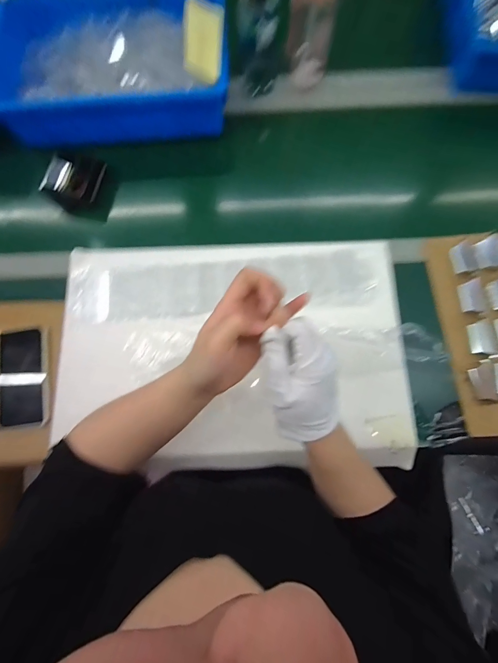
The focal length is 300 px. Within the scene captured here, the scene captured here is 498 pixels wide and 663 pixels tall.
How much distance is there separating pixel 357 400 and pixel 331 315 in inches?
5.48

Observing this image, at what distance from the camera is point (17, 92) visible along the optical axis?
0.556m

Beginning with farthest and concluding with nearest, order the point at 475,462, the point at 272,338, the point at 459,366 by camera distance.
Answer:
the point at 475,462 > the point at 459,366 > the point at 272,338

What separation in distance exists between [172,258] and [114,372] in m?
0.206

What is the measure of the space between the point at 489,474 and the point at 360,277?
522 mm

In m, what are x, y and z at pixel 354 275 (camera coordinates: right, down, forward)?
(0.174, -0.092, 0.488)

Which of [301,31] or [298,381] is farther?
[301,31]

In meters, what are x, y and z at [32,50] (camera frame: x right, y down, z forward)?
(-0.425, -0.551, 0.582)

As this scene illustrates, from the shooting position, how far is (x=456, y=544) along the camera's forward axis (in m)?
0.591

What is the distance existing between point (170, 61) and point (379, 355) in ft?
2.162

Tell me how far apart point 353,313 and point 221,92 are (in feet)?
1.459

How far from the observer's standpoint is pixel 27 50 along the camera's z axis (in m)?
0.579

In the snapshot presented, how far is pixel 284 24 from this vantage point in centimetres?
53.6

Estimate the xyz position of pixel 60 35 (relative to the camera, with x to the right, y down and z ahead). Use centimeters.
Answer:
(-37.1, -58.1, 58.3)

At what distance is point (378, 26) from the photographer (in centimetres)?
75.0

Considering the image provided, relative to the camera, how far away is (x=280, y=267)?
1.624 feet

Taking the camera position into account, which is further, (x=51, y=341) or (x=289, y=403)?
(x=51, y=341)

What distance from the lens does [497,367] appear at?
465 millimetres

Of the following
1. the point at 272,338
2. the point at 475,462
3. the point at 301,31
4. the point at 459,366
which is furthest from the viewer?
the point at 475,462

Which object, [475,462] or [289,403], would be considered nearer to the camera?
[289,403]

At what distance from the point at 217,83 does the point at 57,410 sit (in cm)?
59.3

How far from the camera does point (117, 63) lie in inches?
22.16

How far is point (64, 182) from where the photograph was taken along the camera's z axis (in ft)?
1.762
